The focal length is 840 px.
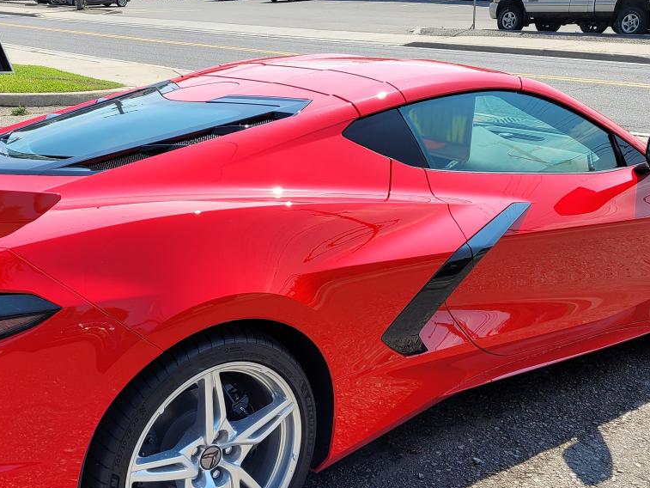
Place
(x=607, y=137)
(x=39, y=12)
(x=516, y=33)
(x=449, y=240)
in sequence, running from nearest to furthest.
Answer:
(x=449, y=240)
(x=607, y=137)
(x=516, y=33)
(x=39, y=12)

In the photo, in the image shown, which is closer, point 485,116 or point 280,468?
point 280,468

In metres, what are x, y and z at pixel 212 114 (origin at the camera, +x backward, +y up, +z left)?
(-2.85, 0.43, 0.38)

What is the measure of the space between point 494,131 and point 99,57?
1712 cm

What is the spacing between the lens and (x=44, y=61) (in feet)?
56.8

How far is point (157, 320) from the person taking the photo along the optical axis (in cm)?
209

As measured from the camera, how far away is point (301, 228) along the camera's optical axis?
248 centimetres

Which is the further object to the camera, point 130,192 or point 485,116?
point 485,116

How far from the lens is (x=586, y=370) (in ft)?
13.3

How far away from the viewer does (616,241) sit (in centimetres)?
357

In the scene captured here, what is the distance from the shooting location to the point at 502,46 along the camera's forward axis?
2143cm

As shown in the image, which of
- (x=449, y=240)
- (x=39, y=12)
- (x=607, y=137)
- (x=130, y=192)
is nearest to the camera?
(x=130, y=192)

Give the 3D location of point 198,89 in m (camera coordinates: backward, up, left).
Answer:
(-3.22, 0.59, 0.48)

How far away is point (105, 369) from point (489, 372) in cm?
167

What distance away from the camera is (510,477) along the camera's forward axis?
3.12 meters

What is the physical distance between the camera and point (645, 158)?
12.6 feet

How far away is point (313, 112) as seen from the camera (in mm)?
2784

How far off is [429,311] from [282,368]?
0.65 m

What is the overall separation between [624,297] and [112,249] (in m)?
2.43

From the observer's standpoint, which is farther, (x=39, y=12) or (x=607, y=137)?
(x=39, y=12)

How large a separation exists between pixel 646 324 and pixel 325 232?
2.05 m

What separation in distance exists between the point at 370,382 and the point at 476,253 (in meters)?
0.60

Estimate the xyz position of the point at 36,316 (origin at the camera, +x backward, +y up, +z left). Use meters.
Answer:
(-1.94, -0.17, 0.69)
